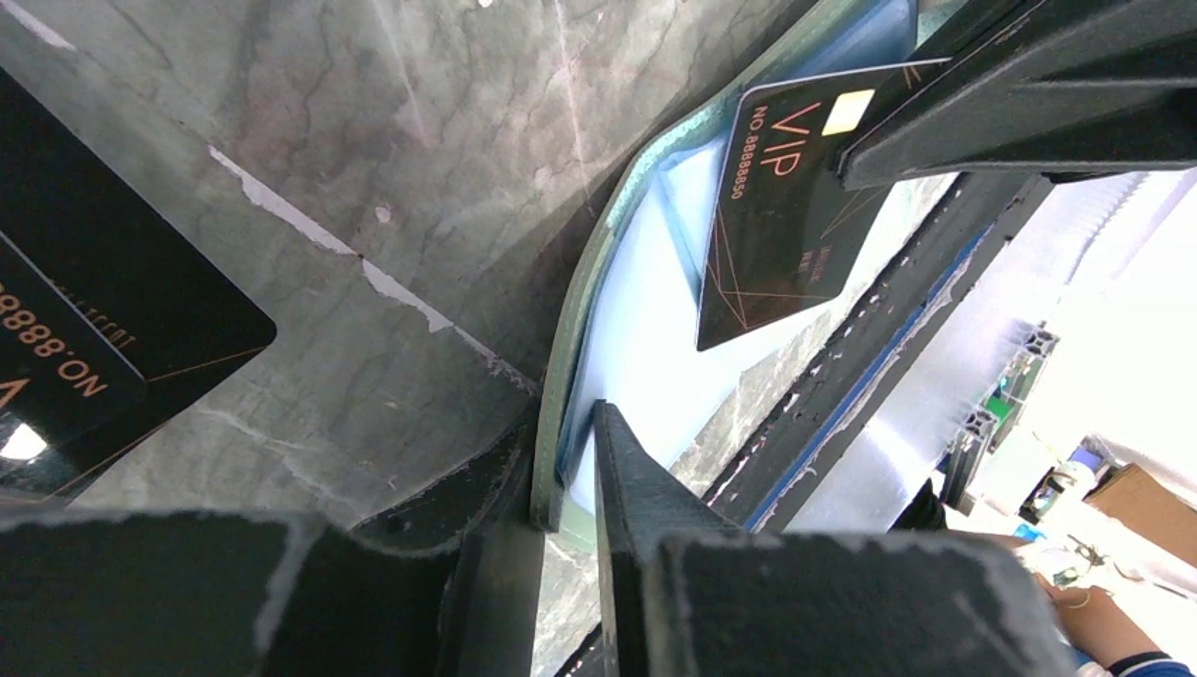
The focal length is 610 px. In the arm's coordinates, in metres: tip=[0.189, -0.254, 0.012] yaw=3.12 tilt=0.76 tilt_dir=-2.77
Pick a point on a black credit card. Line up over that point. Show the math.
Black credit card: at (72, 384)
Spot straight below the gripper: (556, 400)
Gap right in the picture ≈ -0.080 m
Gap up in the picture ≈ 0.053 m
Picture right, in the arm's axes = (cos(yaw), sin(yaw)) = (cos(3.12), sin(3.12)) = (-1.000, 0.022)
Picture up, in the arm's axes = (-sin(yaw), cos(yaw)) = (-0.022, -1.000)
Move = gap right * picture right + gap up * picture up = -0.080 * (-1.000, 0.022) + 0.053 * (-0.022, -1.000) = (0.079, -0.055) m
Goal = tip + move = (0.189, -0.254) + (0.079, -0.055) = (0.268, -0.309) m
Length of the move = sqrt(0.079^2 + (-0.055)^2) = 0.096 m
Already lined up (within 0.02 m)? 0.096 >= 0.02, so no
